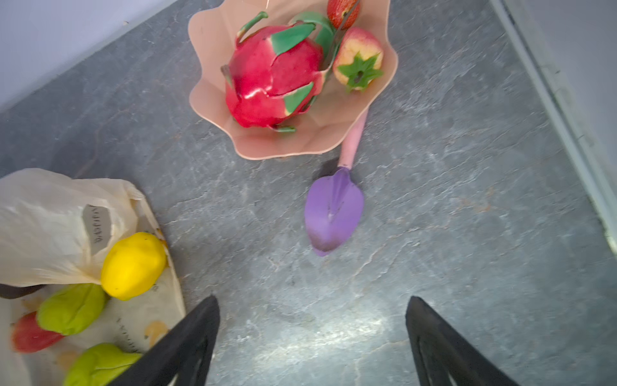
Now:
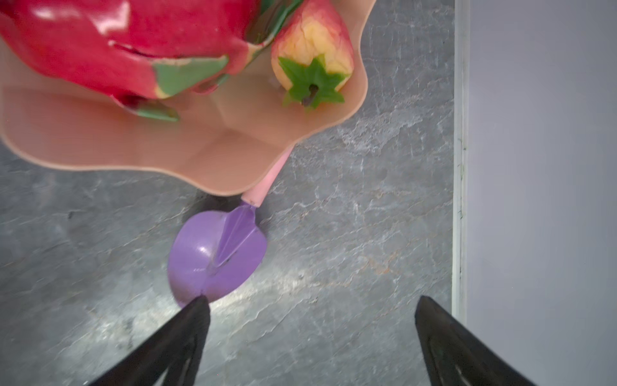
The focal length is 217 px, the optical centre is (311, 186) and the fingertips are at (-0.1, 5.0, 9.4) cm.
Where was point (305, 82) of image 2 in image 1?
[354, 73]
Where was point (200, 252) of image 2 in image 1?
[321, 207]
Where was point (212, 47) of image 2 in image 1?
[305, 80]
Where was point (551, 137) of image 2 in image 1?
out of view
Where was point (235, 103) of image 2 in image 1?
[321, 112]
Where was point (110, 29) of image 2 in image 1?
[267, 90]
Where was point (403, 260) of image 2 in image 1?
[505, 195]
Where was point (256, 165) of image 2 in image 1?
[339, 133]
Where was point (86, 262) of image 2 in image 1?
[265, 229]
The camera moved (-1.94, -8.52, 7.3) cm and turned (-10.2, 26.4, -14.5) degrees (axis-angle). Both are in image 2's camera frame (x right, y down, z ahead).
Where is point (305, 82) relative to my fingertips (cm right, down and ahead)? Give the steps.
In image 1: (354, 73)
Lens distortion: small, but non-square pixels can throw off triangulation
Estimated depth ≈ 12.7 cm
Right of the camera ≈ -0.4 cm
Down from the camera ≈ -5.7 cm
Offset = (right, down, depth) - fingertips = (-0.4, -5.7, 12.7) - (-0.1, 5.0, 9.4) = (-0.3, -10.7, 3.3) cm
Is that point where the fingertips would close? no
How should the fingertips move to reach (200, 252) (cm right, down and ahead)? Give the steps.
In image 1: (321, 207)
Lens distortion: small
With the camera's turn undone = (321, 207) rotated by (10.2, -26.4, 14.5) degrees = (215, 156)
Shift in y = 156 - 252 = -96 px
Pixels from centre = 156 - 186 = -30 px
Depth = (focal length * move down - pixels from centre * move ahead) / shift = (217 * (-8.52) - (-30) * 7.3) / (-96) = (-1848.84 - (-219)) / (-96) = -1629.84 / (-96) = 17.0 cm
Right of the camera ≈ -8.7 cm
Down from the camera ≈ 4.9 cm
Offset = (right, down, depth) - fingertips = (-8.7, 4.9, 17.0) - (-0.1, 5.0, 9.4) = (-8.6, -0.1, 7.6) cm
Is that point where the fingertips would close? no
